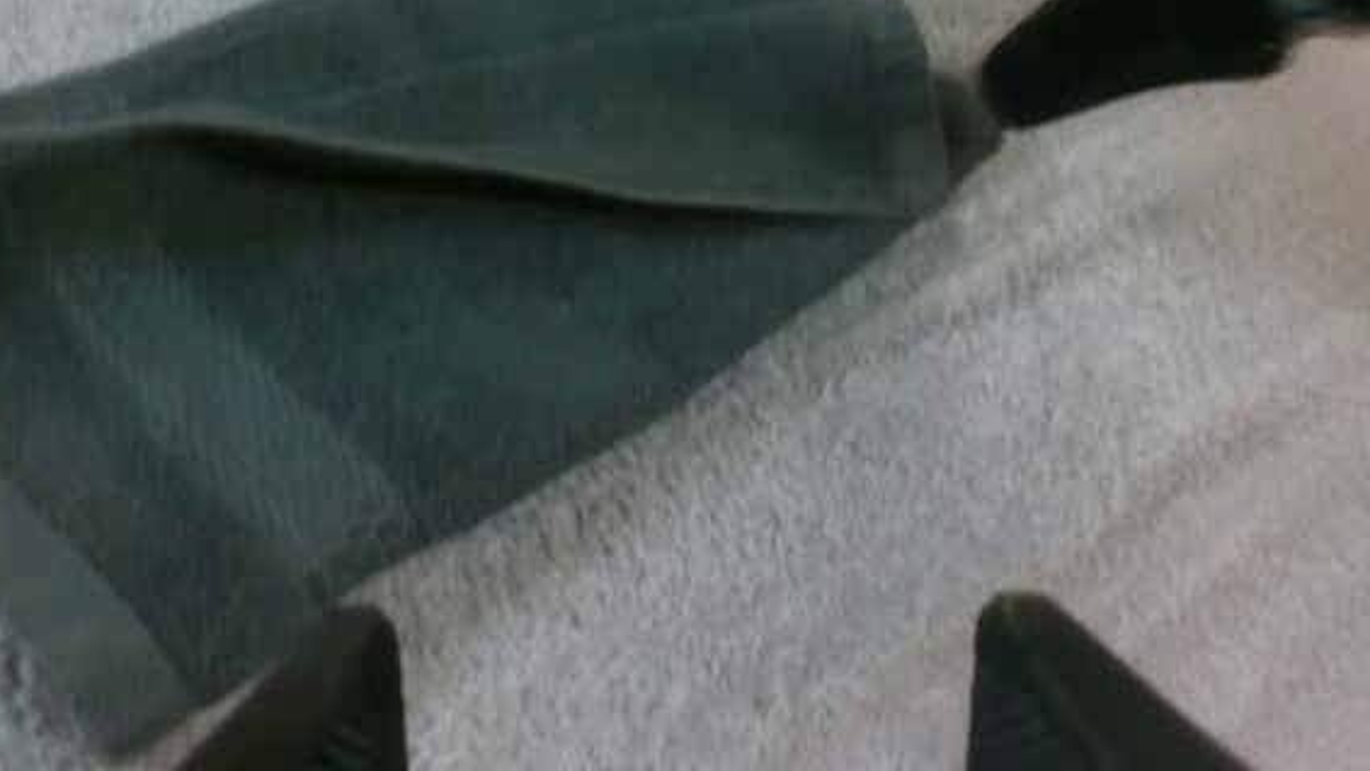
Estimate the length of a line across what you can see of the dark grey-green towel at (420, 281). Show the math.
Actual span ~ 13.8 cm
Endpoints: (249, 11), (545, 478)
Span in the image = sqrt((545 - 249)**2 + (478 - 11)**2) = 553 px
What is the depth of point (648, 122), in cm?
39.8
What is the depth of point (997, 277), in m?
0.426
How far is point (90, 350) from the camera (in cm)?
27.3
